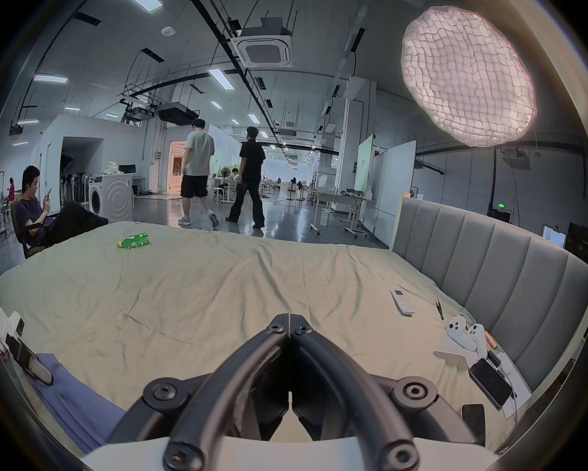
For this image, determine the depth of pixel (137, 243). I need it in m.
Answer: roughly 0.65 m
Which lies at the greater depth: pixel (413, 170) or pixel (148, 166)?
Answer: pixel (148, 166)
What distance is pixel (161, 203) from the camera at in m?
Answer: roughly 4.51 m
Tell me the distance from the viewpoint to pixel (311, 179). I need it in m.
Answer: roughly 6.96 m
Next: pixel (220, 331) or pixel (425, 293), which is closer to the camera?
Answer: pixel (220, 331)
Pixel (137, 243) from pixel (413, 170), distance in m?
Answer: roughly 3.06 m
